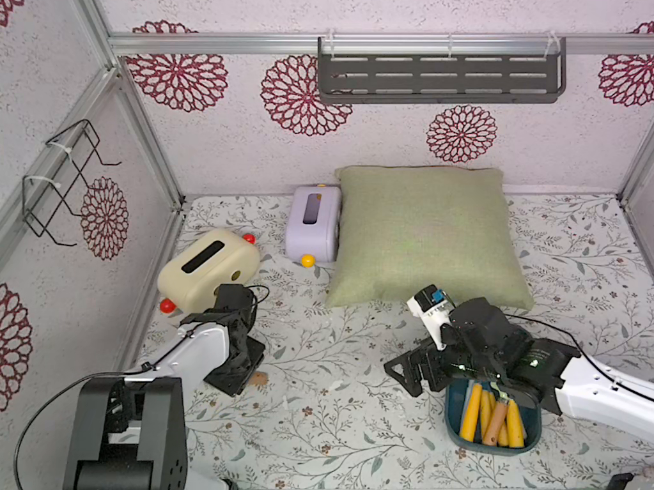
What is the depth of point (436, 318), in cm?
71.4
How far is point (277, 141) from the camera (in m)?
1.15
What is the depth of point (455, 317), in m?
0.63
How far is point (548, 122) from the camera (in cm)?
112.9
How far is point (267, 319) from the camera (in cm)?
101.3
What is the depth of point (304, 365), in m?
0.95
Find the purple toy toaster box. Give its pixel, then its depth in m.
(315, 216), 1.061 m
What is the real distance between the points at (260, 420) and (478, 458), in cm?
39.8
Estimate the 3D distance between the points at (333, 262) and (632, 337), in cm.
64.7
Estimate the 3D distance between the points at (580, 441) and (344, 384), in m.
0.44
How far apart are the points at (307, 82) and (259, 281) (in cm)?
45.4
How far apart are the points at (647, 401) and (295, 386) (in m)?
0.62
